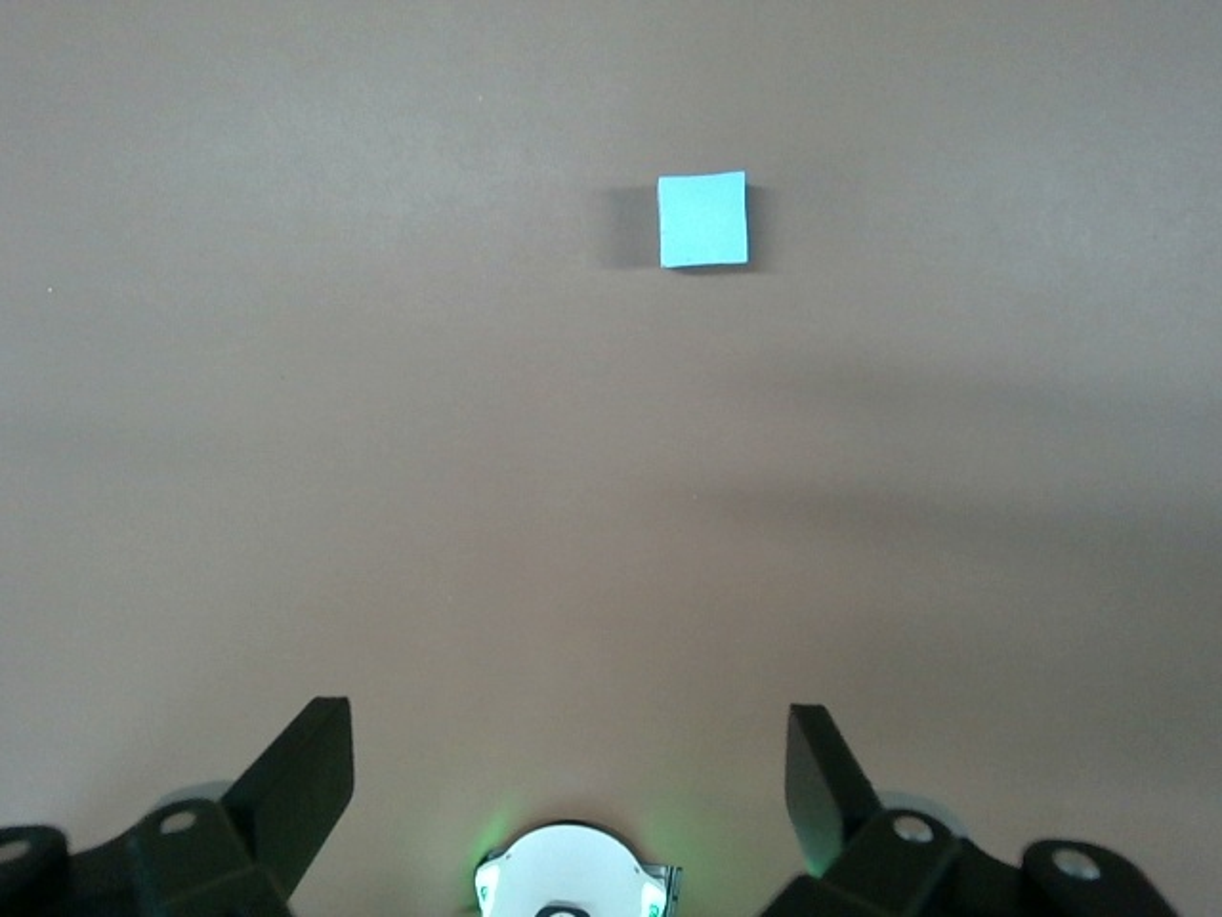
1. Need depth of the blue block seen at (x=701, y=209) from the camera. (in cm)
49.7
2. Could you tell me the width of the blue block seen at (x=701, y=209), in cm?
5.8
